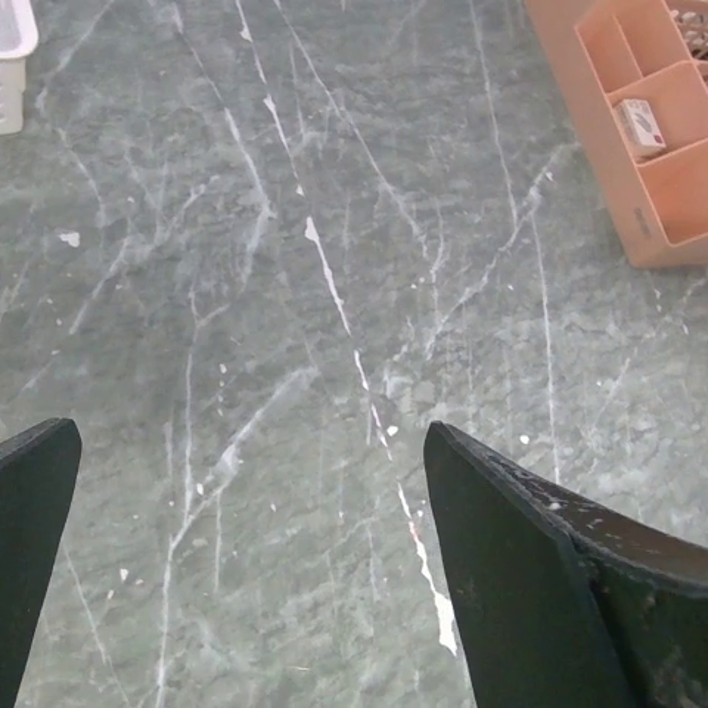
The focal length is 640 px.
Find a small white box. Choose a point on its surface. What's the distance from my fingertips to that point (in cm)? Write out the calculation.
Where the fingertips would meet: pixel (249, 433), depth ≈ 14.9 cm
Small white box: pixel (634, 117), depth ≈ 59.7 cm
Ahead = object depth - fingertip depth = 59.7 - 14.9 = 44.8 cm
Right of the fingertips ≈ 34.6 cm
Down from the fingertips ≈ -24.5 cm
Total distance = √(ahead² + right² + down²) = √(44.8² + 34.6² + (-24.5)²) = 61.7 cm
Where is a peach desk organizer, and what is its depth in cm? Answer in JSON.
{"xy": [692, 217], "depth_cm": 58.0}
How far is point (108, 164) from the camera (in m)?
0.459
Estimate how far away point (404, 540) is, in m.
0.429
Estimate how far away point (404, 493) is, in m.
0.441
